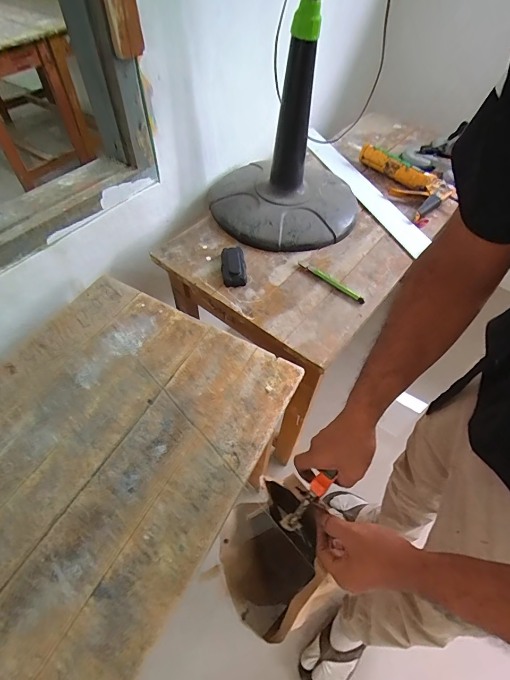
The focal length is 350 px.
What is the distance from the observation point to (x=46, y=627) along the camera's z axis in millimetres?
406

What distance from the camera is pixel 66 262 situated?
0.75 meters

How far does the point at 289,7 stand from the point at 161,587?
3.147 feet

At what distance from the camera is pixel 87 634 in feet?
1.32

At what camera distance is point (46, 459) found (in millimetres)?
516

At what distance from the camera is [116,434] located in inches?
21.33

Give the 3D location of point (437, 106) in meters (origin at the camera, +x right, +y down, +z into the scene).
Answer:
(0.668, -0.854, 1.286)

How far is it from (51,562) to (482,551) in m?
0.59

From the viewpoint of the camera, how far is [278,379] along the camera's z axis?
0.61 meters

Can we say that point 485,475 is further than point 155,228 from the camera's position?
No

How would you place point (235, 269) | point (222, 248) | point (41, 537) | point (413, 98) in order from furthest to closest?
point (413, 98) > point (222, 248) > point (235, 269) > point (41, 537)

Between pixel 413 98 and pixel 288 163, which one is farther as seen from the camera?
pixel 413 98

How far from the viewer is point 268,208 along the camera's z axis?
875 millimetres

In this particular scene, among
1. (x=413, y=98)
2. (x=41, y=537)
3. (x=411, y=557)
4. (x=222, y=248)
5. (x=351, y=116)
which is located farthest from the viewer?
(x=351, y=116)

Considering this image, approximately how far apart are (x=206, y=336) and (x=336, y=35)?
3.674 feet

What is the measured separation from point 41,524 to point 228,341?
38.6cm

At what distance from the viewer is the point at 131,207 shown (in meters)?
0.84

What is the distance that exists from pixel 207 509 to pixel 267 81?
1.13m

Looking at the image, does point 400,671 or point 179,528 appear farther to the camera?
point 400,671

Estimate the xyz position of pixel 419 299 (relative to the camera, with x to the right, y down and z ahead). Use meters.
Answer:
(0.190, -0.046, 0.406)

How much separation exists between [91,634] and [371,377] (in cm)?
44.3

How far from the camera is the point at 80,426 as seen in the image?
21.51 inches

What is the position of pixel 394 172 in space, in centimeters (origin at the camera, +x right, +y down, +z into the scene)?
(40.6, -48.6, 102.3)
